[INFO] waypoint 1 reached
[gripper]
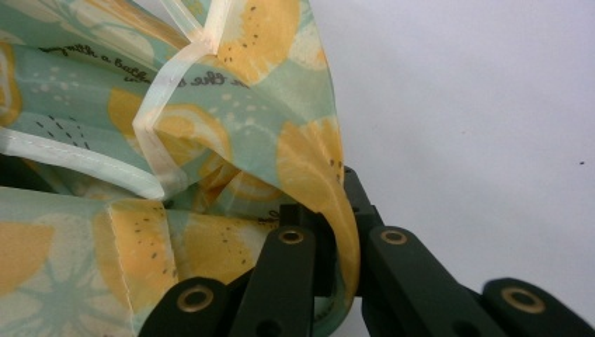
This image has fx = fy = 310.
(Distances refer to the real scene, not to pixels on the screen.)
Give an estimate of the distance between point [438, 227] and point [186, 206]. 10.5 centimeters
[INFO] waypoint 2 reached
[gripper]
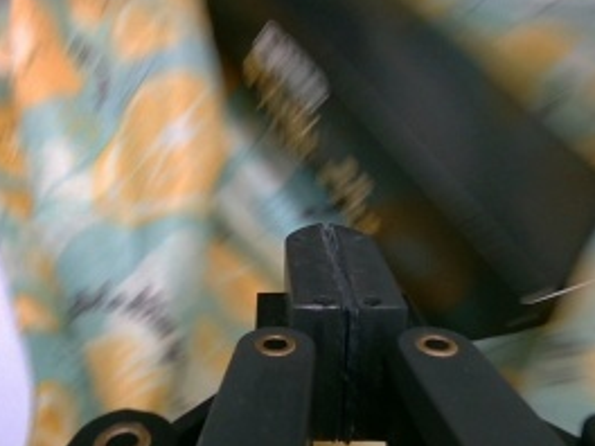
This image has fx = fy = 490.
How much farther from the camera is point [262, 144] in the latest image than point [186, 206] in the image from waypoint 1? 8.7 centimeters
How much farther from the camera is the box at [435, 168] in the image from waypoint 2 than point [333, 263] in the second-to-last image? 5.4 centimeters
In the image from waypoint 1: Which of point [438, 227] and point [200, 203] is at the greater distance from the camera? Point [438, 227]
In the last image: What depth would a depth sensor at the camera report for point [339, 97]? 15.0 centimeters
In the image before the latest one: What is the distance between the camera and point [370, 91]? 15.2 centimeters
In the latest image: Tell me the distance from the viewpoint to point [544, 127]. 14.1 centimeters
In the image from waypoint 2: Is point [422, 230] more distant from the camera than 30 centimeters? No
